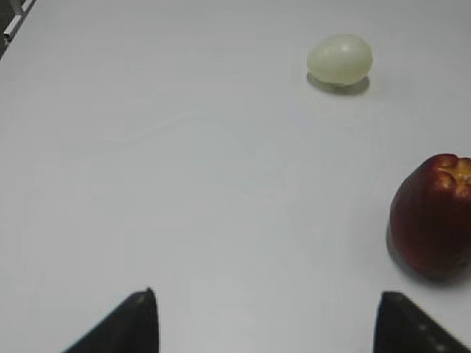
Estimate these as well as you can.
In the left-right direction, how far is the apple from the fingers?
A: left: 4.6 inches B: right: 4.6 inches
B
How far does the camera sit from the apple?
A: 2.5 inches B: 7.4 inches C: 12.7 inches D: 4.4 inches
C
